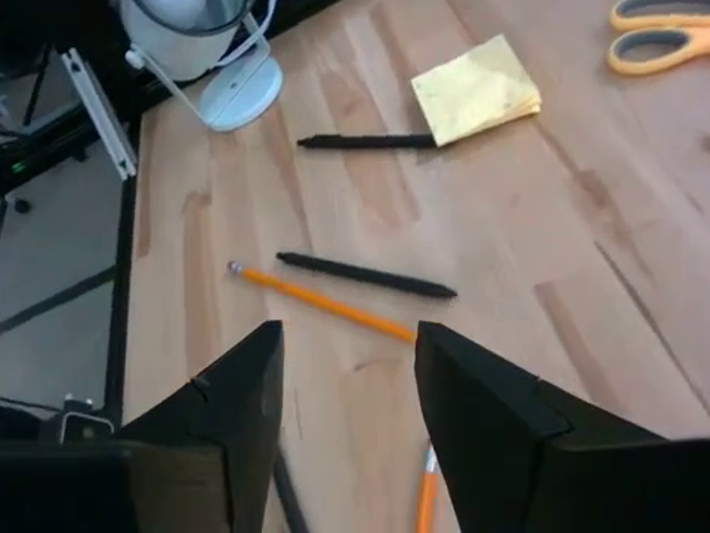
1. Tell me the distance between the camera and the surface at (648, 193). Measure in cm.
30.3cm
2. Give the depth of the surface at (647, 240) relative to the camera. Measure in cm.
29.0cm
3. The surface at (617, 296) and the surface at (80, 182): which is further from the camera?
the surface at (80, 182)
